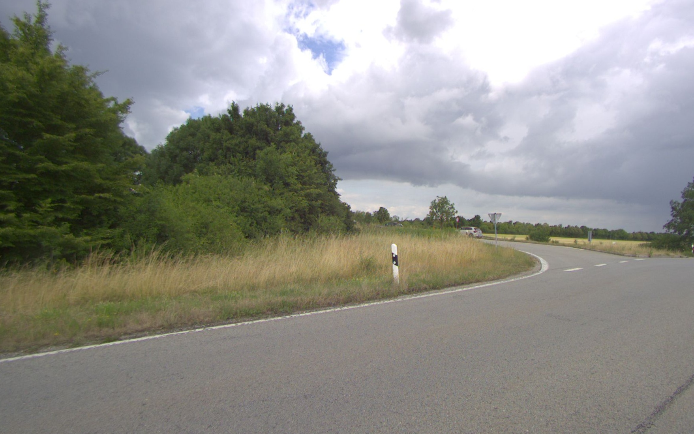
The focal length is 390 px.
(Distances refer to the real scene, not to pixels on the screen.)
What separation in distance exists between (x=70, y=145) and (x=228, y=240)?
562cm

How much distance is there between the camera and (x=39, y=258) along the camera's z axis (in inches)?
380

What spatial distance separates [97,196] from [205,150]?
674 inches

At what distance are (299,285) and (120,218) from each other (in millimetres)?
6657

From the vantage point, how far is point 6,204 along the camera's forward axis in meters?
9.45

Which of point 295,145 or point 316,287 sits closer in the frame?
point 316,287

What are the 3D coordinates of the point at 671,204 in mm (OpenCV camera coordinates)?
(35464, -1323, 42410)

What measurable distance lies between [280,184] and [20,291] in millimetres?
16859

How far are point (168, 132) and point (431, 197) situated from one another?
46562 mm

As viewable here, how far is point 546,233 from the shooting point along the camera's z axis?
5249 centimetres

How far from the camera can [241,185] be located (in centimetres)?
2051

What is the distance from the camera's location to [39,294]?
22.2 feet

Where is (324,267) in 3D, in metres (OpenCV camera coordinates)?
(-0.59, 1.28, 10.22)

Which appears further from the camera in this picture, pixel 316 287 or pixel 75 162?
pixel 75 162

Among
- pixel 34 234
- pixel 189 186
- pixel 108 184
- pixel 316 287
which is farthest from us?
pixel 189 186

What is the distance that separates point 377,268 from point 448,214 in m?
57.1

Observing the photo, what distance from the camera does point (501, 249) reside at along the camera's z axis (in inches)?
857

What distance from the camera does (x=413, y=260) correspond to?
13.5 m

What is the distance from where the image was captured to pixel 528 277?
11.1 meters

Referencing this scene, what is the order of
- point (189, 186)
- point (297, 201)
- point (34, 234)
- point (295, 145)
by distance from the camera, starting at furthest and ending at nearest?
point (295, 145), point (297, 201), point (189, 186), point (34, 234)

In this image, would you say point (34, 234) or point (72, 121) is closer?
point (34, 234)

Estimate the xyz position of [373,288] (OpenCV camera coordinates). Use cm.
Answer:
(55, 146, 820)

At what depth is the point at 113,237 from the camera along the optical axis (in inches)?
442
